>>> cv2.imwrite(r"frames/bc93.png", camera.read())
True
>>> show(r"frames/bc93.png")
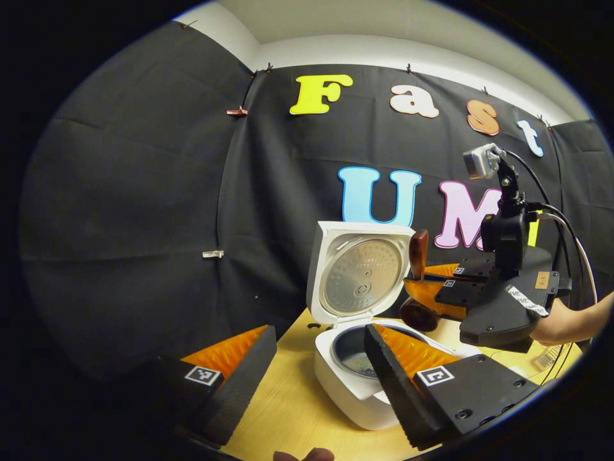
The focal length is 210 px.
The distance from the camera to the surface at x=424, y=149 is 68.8 cm.
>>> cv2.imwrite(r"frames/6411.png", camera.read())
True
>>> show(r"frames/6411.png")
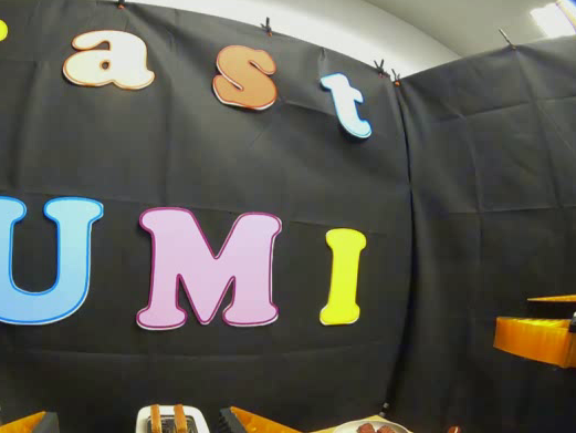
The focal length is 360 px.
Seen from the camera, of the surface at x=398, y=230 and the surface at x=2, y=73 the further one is the surface at x=398, y=230.
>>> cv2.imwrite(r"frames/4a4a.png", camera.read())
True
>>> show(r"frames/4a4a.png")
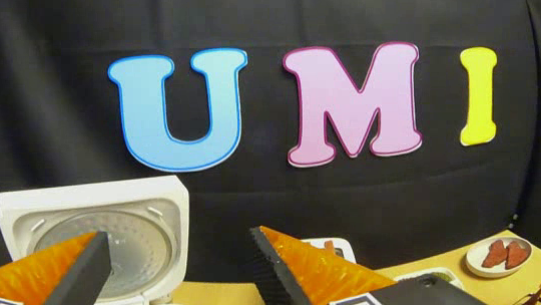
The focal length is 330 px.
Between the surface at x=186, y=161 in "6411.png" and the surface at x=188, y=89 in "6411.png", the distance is 24.1 cm.
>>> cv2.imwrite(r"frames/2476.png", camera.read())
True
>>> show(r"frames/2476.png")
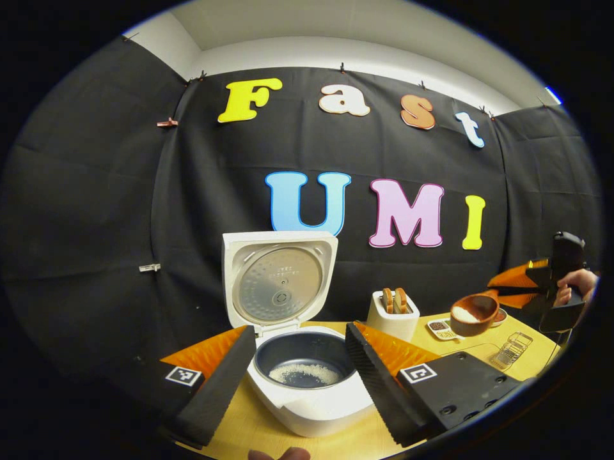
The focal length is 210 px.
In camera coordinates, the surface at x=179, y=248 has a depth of 74.3 cm.
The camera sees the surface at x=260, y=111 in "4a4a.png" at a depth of 73.2 cm.
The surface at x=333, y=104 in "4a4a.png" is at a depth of 74.6 cm.
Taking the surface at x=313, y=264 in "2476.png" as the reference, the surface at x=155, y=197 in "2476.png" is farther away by 26.6 cm.
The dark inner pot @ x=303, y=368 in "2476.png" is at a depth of 38.2 cm.
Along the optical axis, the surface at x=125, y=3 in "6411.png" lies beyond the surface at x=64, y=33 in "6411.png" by 12.2 cm.
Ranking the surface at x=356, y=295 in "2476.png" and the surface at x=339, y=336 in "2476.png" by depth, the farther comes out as the surface at x=356, y=295 in "2476.png".
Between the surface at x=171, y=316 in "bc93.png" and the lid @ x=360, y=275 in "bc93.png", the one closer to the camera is the lid @ x=360, y=275 in "bc93.png".
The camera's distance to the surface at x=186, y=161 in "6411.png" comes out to 81.3 cm.
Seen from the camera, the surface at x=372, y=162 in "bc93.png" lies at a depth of 74.4 cm.
